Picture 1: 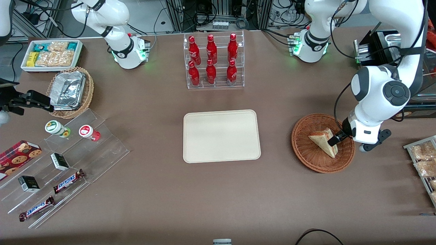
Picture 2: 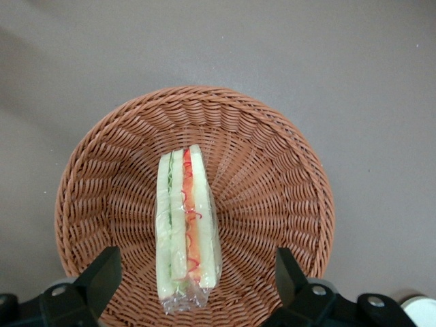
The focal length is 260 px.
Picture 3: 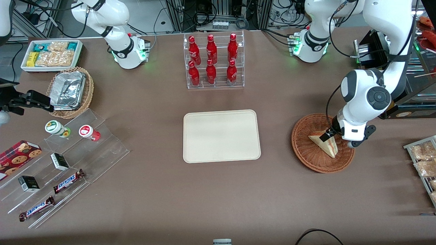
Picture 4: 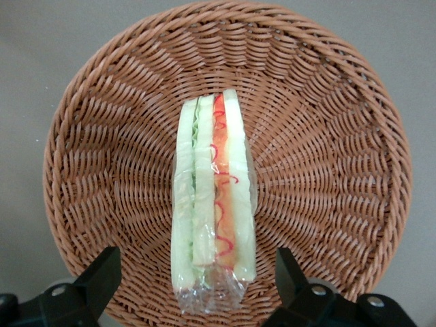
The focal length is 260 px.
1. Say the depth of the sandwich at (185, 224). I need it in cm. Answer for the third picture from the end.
about 23.0 cm
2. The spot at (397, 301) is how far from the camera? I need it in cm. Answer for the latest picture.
about 28.6 cm
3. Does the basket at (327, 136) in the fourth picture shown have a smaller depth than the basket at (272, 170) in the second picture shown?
yep
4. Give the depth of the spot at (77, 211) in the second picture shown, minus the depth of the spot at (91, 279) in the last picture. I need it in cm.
16.9 cm
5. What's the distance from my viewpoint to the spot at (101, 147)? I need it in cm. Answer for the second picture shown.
about 27.4 cm
